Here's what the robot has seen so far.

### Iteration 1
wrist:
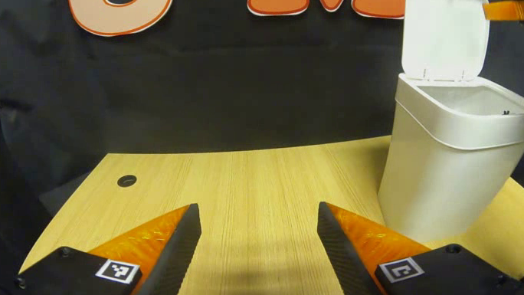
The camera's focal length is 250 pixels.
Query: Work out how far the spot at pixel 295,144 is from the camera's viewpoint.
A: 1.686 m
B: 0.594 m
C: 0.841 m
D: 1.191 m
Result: B
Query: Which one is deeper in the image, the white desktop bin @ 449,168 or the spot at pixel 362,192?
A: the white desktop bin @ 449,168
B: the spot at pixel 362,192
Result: B

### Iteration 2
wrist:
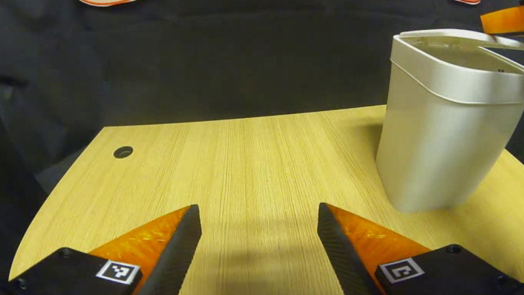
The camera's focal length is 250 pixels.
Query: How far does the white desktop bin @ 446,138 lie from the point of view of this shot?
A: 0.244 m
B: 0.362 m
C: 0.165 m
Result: A
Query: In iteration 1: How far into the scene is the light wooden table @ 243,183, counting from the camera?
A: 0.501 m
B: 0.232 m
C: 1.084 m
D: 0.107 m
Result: A
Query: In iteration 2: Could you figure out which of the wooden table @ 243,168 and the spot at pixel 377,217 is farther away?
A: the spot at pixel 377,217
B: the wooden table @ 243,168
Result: B
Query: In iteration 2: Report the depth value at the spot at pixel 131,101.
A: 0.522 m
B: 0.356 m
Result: A
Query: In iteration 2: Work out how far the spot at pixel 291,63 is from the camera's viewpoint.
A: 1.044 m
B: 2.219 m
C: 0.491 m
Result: C
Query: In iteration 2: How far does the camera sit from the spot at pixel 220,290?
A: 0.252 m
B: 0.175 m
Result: A
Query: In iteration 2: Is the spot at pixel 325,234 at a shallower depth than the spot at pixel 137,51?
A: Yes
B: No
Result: A
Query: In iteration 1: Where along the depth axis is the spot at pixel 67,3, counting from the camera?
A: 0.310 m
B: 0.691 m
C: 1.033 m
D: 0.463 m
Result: A
